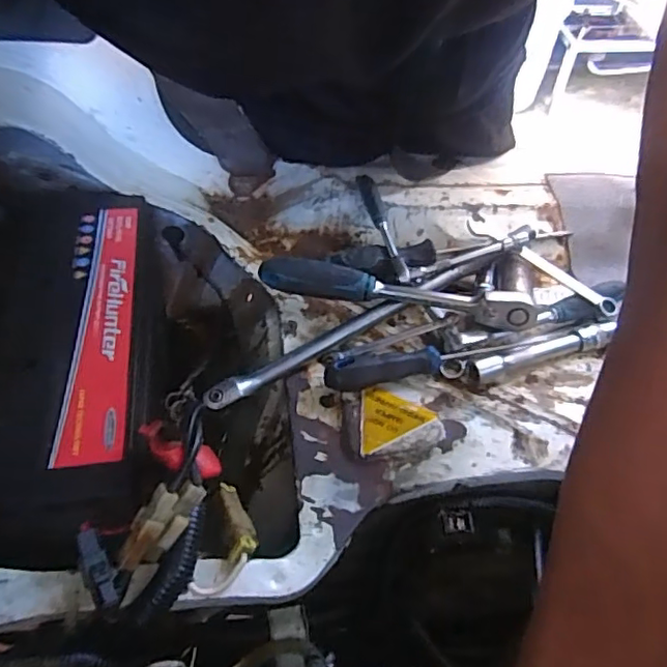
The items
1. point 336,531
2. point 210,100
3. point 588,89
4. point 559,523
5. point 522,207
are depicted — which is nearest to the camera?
point 559,523

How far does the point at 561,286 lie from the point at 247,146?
1.095ft

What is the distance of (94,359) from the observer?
42.5 cm

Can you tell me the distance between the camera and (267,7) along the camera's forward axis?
0.919 ft

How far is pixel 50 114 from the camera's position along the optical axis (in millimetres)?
535

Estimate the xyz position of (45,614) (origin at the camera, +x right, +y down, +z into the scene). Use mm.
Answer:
(-169, 165, 348)

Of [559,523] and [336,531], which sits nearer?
[559,523]

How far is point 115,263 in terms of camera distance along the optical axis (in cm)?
48.7

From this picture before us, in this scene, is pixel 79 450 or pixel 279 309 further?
pixel 279 309

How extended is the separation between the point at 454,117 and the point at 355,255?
0.539 ft

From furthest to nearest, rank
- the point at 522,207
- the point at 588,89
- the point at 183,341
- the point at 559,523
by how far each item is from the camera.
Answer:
the point at 588,89
the point at 183,341
the point at 522,207
the point at 559,523

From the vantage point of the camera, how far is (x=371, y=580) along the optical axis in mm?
510

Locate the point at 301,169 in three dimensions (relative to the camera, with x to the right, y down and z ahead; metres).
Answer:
(-0.033, -0.173, 0.624)

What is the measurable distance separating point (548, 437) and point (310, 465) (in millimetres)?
188

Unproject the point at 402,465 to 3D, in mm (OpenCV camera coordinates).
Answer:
(53, 101, 456)

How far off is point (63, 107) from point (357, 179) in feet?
0.942

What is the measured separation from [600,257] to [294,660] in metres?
0.482

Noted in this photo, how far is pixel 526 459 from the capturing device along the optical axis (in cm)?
45.4

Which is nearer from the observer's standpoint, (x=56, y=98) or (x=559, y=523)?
(x=559, y=523)

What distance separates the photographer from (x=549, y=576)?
235 mm

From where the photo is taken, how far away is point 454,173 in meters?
0.660

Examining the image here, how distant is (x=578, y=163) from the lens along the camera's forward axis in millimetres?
2341

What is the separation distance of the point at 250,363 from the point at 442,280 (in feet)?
0.650
